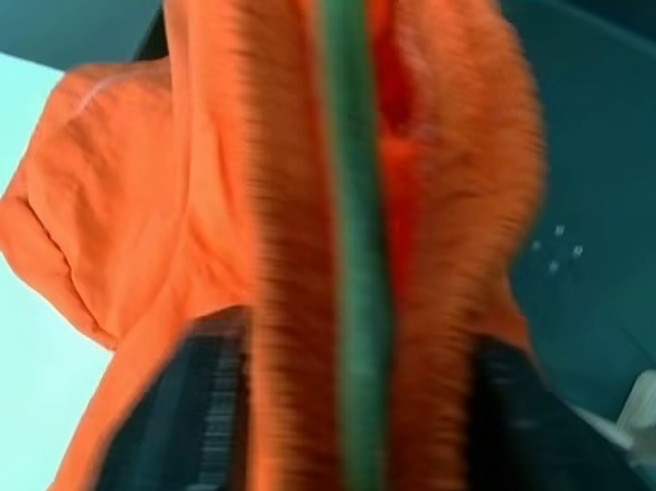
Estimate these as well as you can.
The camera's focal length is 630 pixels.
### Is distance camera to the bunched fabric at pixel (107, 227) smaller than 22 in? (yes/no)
yes

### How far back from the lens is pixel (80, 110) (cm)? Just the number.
26.0

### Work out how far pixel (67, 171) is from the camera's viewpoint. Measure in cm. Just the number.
24.4

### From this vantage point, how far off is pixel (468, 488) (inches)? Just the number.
2.8

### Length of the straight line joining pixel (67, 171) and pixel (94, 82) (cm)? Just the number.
5.4

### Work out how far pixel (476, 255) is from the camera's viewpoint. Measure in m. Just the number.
0.082

